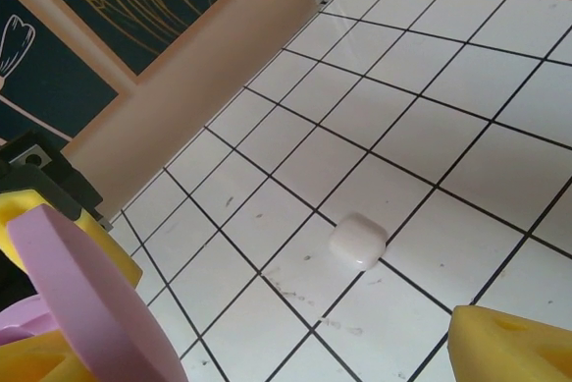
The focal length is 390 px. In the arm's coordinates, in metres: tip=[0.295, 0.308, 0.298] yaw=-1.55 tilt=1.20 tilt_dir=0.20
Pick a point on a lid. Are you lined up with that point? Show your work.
Lid: pixel (95, 319)
Where the gripper would land if it went straight down: below the picture
Offset right in the picture ≈ -0.021 m
Offset up in the picture ≈ -0.008 m (as if seen from straight overhead; perspective puts the point's pixel above the landing spot)
Picture right, in the arm's axes = (cos(yaw), sin(yaw)) = (cos(-1.55), sin(-1.55)) = (0.021, -1.000)
Picture up, in the arm's axes = (-sin(yaw), cos(yaw)) = (1.000, 0.021)
Move = offset right · picture right + offset up · picture up = -0.021 · (0.021, -1.000) + (-0.008) · (1.000, 0.021) = (-0.008, 0.021) m
Goal = tip + move = (0.295, 0.308) + (-0.008, 0.021) = (0.287, 0.329) m
Distance to move = √((-0.008)² + 0.021²) = 0.022 m
Lined up (within 0.02 m)? 0.022 ≥ 0.02, so no
